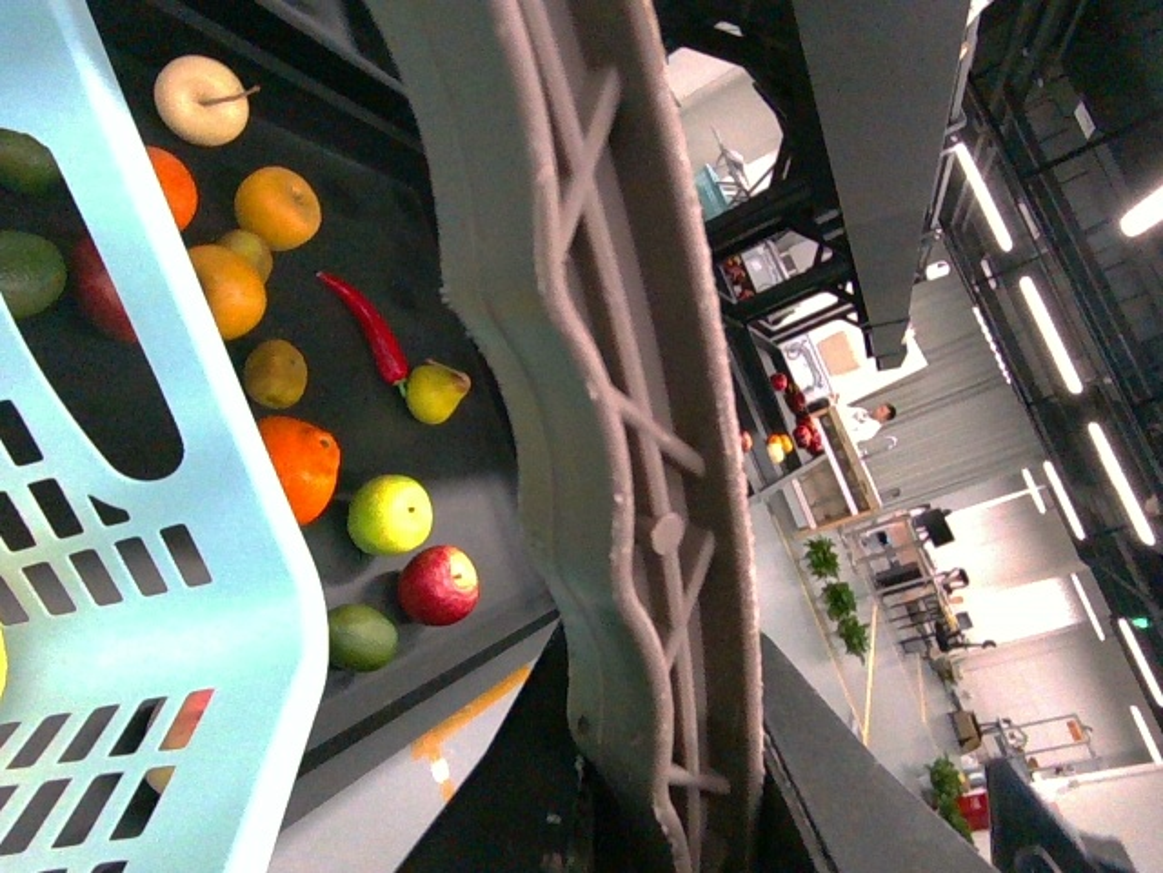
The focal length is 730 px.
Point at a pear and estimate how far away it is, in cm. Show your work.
Location: (438, 386)
Endpoints: (420, 420), (447, 367)
Size in pixels = sqrt((447 - 420)^2 + (420 - 367)^2) = 59 px
Physical size ≈ 7.3 cm
Distance from the camera = focal length * physical size / size in pixels = 730 * 7.3 / 59 = 90.3 cm
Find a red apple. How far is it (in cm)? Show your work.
Location: (438, 590)
Endpoints: (398, 585), (478, 585)
Size in pixels = 478 - 398 = 80 px
Physical size ≈ 8.1 cm
Distance from the camera = focal length * physical size / size in pixels = 730 * 8.1 / 80 = 73.9 cm
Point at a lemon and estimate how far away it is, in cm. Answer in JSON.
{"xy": [277, 364], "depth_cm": 65.8}
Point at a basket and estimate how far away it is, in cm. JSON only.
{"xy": [168, 590], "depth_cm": 24.3}
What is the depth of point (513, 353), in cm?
6.3
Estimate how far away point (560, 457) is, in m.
0.064
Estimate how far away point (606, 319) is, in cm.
6.2
